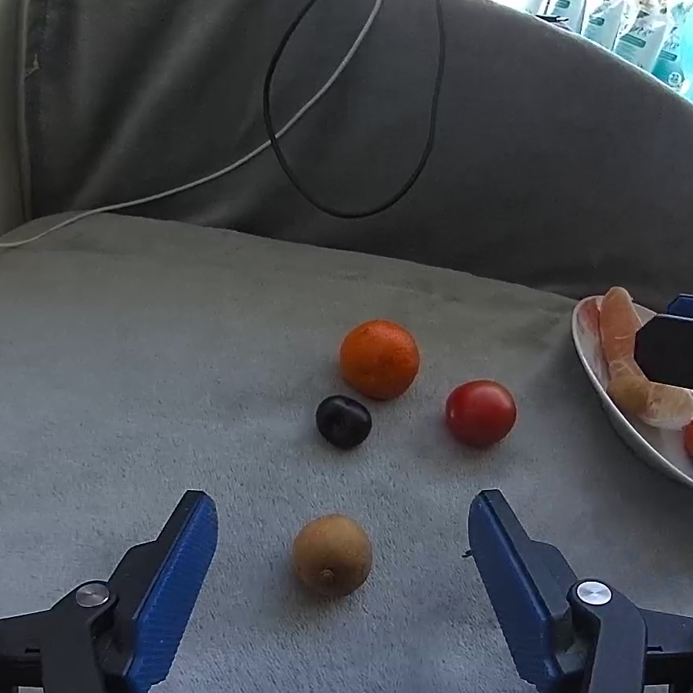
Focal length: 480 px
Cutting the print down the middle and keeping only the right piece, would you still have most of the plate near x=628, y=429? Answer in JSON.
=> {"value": "yes"}
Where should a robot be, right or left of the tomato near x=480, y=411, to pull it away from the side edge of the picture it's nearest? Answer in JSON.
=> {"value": "left"}
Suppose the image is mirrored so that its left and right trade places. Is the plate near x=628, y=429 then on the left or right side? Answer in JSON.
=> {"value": "left"}
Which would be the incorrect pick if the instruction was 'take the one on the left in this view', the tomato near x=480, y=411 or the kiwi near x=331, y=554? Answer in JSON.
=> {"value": "the tomato"}
